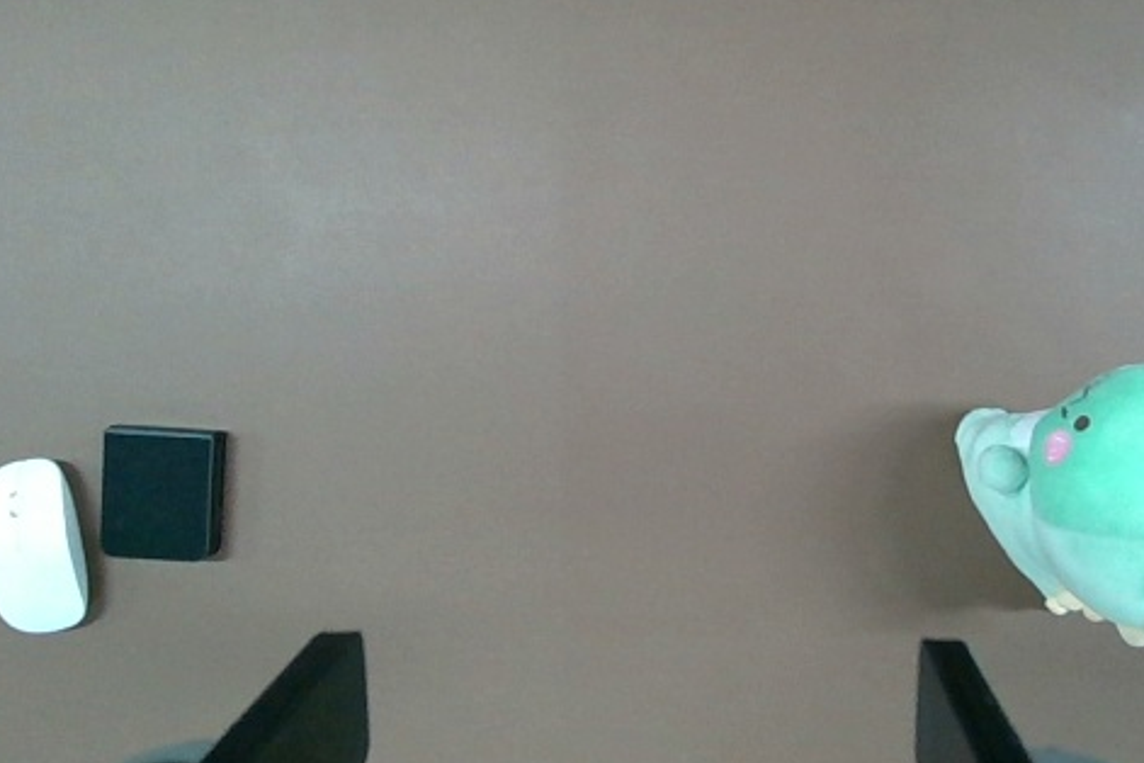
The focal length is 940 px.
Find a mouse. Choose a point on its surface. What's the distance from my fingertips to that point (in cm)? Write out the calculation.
Where the fingertips would meet: pixel (650, 662), depth ~ 16.4 cm
Mouse: pixel (30, 533), depth ~ 59.5 cm
Ahead = object depth - fingertip depth = 59.5 - 16.4 = 43.1 cm
Right of the fingertips ~ -42.5 cm
Down from the fingertips ~ 7.7 cm
Total distance = sqrt(ahead**2 + right**2 + down**2) = sqrt(43.1**2 + (-42.5)**2 + 7.7**2) = 61.0 cm
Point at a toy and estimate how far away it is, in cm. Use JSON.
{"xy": [1120, 496], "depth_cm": 42.3}
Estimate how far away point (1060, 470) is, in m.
0.449
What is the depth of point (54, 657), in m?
0.622
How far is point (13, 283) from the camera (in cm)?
62.1
